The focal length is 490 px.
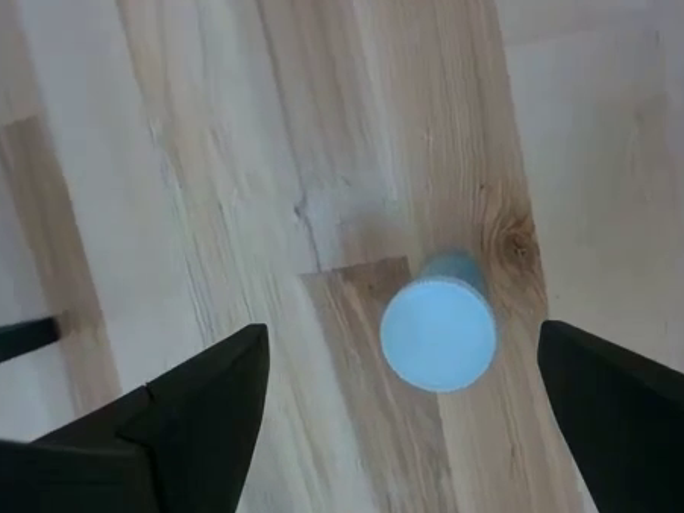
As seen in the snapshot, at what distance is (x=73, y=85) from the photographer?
0.196m

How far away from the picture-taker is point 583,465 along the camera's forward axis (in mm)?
88

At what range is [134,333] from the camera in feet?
0.676

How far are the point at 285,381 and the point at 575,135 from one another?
135 mm

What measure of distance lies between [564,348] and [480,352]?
20mm

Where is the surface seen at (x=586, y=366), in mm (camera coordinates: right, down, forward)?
(44, 20, 86)

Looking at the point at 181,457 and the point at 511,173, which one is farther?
the point at 511,173

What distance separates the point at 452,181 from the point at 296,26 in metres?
0.076

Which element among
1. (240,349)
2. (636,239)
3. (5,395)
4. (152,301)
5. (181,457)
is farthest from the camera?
(5,395)

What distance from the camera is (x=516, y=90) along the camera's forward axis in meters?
0.155

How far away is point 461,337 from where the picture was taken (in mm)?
109

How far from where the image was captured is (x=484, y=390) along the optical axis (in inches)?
6.81

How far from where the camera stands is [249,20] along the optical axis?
17.4 cm

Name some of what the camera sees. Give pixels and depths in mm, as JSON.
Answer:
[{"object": "pale blue cap", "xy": [437, 334], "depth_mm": 110}]

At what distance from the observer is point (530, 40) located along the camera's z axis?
5.98 inches

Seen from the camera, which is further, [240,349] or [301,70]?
[301,70]

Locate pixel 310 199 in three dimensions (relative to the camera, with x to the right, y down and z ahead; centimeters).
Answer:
(-1.1, -2.0, 17.8)

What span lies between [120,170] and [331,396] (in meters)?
0.121
